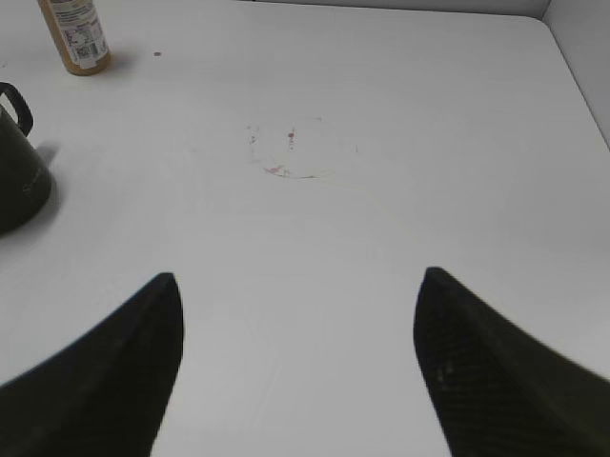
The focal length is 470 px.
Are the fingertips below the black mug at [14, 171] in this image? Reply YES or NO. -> YES.
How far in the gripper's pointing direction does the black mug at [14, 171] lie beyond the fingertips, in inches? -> 9.7in.
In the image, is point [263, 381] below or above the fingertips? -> Below.
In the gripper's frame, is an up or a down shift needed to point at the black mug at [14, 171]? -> Down.
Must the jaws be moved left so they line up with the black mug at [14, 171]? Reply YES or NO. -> YES.
